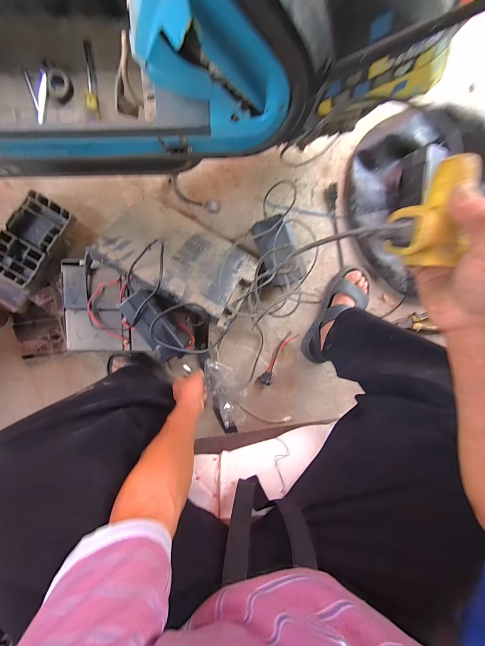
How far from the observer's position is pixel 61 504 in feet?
1.143

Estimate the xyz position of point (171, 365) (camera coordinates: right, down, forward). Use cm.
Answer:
(-20.1, 12.1, 75.9)

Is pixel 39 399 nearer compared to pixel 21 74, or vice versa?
pixel 21 74

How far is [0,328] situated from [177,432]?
0.601 m

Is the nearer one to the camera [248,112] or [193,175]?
[248,112]

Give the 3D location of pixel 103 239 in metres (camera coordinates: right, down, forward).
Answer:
(-0.302, -0.182, 0.587)

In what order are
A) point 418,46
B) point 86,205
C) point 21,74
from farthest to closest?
point 86,205 > point 21,74 > point 418,46

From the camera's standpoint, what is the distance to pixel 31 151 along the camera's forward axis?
0.450 m

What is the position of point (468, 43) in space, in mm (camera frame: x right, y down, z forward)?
(603, -748, 718)

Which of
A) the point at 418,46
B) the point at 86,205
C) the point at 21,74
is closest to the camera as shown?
the point at 418,46

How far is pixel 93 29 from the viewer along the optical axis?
1.705 ft

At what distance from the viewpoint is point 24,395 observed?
2.454 feet

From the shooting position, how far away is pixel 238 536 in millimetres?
365

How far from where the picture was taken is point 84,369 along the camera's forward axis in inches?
29.60

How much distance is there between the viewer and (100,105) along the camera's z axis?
540mm

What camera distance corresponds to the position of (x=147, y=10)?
1.034ft

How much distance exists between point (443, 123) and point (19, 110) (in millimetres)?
968

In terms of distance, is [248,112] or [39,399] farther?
[39,399]

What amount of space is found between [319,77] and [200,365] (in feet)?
2.120

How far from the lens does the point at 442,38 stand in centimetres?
36.3

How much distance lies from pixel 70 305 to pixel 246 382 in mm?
487

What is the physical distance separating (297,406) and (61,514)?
58.8cm

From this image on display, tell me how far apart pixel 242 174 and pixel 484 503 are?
2.494 ft
